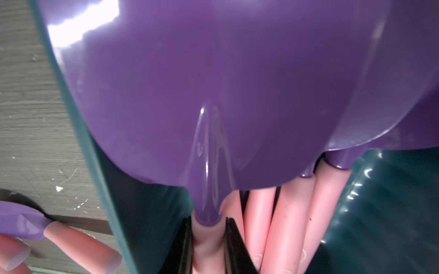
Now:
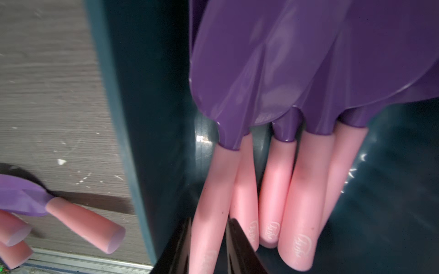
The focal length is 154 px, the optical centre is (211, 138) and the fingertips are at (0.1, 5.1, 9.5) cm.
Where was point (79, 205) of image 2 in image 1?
[77, 229]
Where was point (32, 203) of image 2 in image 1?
[31, 227]
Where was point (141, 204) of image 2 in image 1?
[126, 247]
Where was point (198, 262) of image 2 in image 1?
out of view
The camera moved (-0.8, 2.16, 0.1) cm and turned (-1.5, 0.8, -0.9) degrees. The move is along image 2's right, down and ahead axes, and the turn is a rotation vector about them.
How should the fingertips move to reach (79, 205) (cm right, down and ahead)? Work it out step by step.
Match in image 1: (77, 229)
Lens distortion: small, but non-square pixels can throw off triangulation
Estimated depth ≈ 20.6 cm
Right of the camera ≈ -17.6 cm
Down from the camera ≈ 8.5 cm
From the fingertips = (right, down, depth) − fingertips = (-17.6, 8.5, 20.6) − (0.1, 5.1, 9.5) = (-17.7, 3.4, 11.1) cm
Between the fingers? no
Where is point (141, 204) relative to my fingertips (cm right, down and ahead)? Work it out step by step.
Match in image 1: (126, 247)
Lens distortion: small
Corrected for the turn = (126, 247) rotated by (1.5, -0.8, 0.9) degrees = (123, 241)
Shift in y = 241 − 204 = 37 px
Pixels from centre = 241 − 138 = 103 px
Depth = (focal length × move down − pixels from centre × move ahead) / shift = (154 × 2.16 − 103 × 0.1) / 37 = (332.64 − 10.3) / 37 = 322.34 / 37 = 8.7 cm
Right of the camera ≈ -4.0 cm
Down from the camera ≈ 3.5 cm
From the fingertips = (right, down, depth) − fingertips = (-4.0, 3.5, 8.7) − (0.1, 5.1, 9.5) = (-4.1, -1.6, -0.8) cm
Between the fingers? maybe
